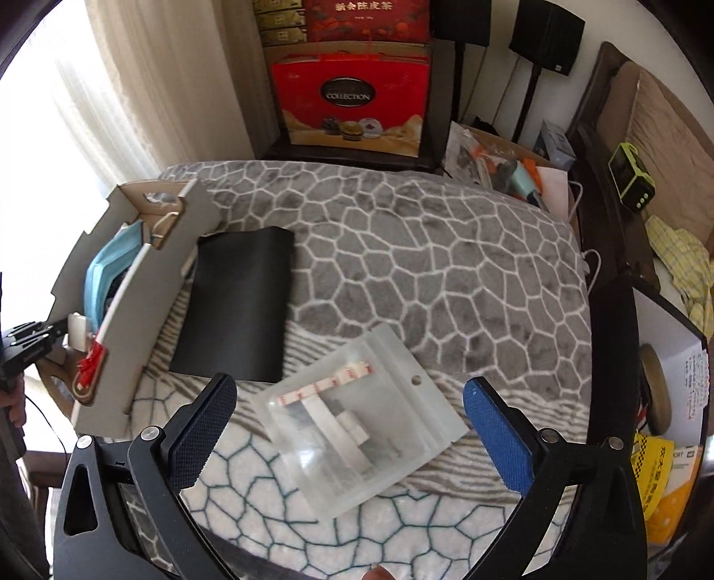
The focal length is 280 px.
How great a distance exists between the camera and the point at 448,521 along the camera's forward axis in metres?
0.136

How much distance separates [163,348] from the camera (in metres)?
0.208

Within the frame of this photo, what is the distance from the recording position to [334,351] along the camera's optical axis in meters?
0.198

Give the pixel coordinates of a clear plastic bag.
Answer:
[362, 428]

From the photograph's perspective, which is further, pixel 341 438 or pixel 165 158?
pixel 165 158

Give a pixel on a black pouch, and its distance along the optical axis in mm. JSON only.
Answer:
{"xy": [237, 308], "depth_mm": 217}

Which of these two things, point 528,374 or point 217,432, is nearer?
point 217,432

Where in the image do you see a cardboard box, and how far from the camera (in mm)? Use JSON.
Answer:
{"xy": [147, 308], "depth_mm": 193}

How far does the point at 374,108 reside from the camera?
48.5 cm

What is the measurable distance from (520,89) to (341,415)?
1005mm

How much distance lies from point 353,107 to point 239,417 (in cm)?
59.6

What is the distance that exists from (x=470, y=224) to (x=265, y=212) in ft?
0.690

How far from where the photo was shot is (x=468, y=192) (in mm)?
270

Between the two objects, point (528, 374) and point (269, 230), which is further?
point (269, 230)

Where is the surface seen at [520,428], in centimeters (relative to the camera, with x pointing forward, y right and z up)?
(6.6, 5.3, -4.0)

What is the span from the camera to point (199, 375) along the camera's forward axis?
0.190 metres

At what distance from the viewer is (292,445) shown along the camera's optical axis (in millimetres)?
168

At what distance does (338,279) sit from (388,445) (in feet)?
0.447

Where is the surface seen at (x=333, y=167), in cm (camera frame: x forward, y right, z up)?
(29.3, -1.9, 14.9)

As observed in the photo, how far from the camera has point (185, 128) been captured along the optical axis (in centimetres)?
37.6
